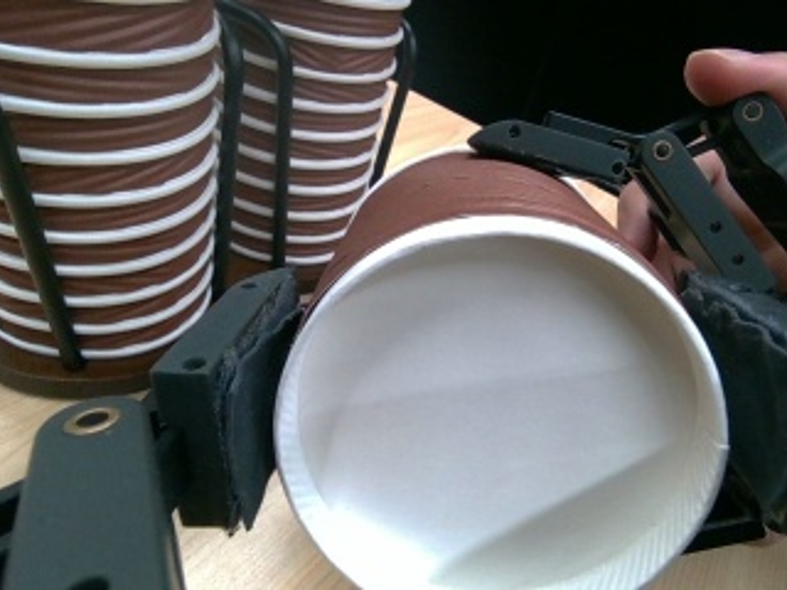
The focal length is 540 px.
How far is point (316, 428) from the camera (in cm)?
8.3
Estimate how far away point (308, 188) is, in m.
0.249
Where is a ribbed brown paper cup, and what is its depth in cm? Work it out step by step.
Location: (500, 421)
Edge pixels: (284, 369), (714, 369)
Apparent size = 714 - 284 = 430 px
Actual size: about 6.1 cm
Depth = focal length * actual size / apparent size = 540 * 6.1 / 430 = 7.7 cm
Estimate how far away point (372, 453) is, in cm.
8.4
